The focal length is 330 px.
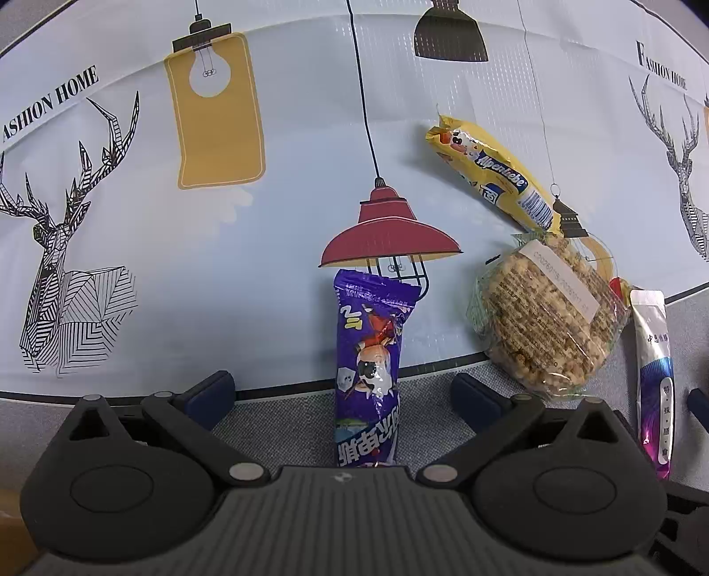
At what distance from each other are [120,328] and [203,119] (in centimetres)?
14.0

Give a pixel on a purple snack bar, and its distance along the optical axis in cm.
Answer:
[370,377], 12.4 cm

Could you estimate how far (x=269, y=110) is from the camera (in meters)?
0.180

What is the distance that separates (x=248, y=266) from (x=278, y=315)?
0.106 feet

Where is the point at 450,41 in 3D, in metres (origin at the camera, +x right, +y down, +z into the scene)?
(0.070, -0.170, 0.164)

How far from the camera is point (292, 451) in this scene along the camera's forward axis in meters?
0.133

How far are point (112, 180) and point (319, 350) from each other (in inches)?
7.69

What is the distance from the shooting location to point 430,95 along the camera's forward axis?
18.0cm

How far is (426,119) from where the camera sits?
185 millimetres

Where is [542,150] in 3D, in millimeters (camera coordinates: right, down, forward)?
(140, -104, 189)

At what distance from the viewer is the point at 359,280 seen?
14.3cm

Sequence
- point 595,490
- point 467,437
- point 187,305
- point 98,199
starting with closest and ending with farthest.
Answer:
point 595,490 → point 467,437 → point 187,305 → point 98,199

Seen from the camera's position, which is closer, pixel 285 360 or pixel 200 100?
pixel 285 360

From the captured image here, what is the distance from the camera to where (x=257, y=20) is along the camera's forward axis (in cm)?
14.8

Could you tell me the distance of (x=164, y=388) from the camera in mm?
141

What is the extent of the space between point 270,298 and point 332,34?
16.8cm

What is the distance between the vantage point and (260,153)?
0.616ft
